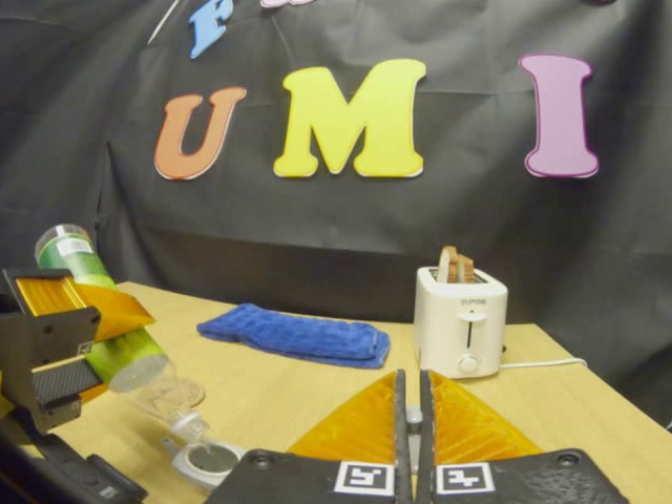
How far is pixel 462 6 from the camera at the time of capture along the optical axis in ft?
1.916

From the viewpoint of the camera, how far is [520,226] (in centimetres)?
57.4

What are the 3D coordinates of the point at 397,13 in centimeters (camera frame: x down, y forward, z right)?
(-68.3, 65.1, 11.4)

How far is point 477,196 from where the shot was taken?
1.949ft

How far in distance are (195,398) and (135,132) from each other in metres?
0.983

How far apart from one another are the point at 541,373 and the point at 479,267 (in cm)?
27.6

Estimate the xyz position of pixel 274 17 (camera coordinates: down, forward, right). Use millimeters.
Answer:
(-772, 779, -239)

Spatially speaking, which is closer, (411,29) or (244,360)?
(244,360)

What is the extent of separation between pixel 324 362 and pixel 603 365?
562 millimetres

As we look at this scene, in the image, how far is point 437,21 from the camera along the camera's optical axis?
612 mm

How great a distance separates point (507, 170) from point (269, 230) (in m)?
0.524

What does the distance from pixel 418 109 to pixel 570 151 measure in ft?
1.069

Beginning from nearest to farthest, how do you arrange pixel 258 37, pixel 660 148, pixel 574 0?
pixel 660 148 < pixel 574 0 < pixel 258 37

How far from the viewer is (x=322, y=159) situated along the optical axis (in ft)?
2.352

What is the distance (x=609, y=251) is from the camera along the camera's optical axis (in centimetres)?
49.5

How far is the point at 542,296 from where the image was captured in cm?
59.7

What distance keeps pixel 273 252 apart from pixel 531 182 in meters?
0.567

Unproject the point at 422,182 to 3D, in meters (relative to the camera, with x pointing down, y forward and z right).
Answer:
(-0.155, 0.635, 0.167)

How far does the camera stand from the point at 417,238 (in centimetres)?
65.0

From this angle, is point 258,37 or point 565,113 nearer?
point 565,113

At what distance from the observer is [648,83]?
381 mm

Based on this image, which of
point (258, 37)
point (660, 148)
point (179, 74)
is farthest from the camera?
point (179, 74)

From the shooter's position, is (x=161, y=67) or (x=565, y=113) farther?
(x=161, y=67)
